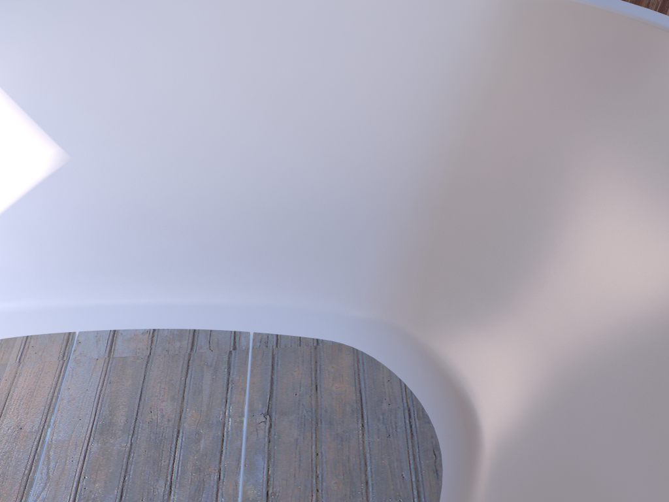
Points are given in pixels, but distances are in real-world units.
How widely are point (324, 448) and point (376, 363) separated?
203 millimetres

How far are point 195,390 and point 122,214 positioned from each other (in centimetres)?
39

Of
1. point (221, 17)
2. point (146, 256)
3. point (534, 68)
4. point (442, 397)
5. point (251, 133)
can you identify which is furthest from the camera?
point (146, 256)

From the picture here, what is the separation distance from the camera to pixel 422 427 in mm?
1098

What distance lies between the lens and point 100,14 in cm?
93

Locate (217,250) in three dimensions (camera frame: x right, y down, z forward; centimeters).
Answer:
(-25, 0, 122)

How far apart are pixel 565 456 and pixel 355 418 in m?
0.39

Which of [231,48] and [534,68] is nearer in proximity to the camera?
[534,68]

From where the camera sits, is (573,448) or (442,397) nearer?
(573,448)

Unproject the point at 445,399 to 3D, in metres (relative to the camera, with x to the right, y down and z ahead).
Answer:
(0.21, 0.28, 1.11)

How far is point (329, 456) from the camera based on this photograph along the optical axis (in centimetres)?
108

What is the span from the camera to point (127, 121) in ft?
3.45

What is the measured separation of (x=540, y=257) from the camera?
958mm

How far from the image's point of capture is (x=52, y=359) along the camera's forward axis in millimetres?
1243

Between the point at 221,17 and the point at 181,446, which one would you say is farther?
the point at 181,446

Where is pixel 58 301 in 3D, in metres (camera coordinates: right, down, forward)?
(-0.62, 0.11, 1.29)

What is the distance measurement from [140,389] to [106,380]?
0.26ft

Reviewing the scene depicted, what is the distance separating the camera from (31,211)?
1179 millimetres

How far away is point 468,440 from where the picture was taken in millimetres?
1056

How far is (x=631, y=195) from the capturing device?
82 cm

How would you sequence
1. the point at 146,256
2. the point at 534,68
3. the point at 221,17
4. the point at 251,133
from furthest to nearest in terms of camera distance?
the point at 146,256 > the point at 251,133 > the point at 221,17 > the point at 534,68

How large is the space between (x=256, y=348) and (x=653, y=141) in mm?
825

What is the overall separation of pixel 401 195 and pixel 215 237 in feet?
1.31
